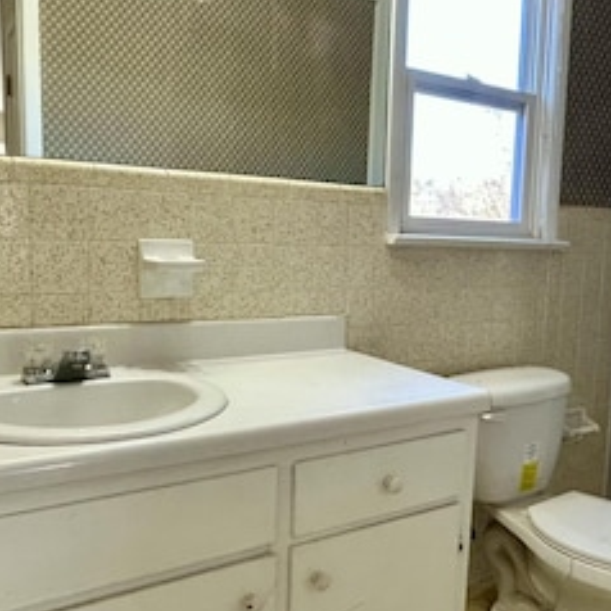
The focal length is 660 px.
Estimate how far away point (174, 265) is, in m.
1.38
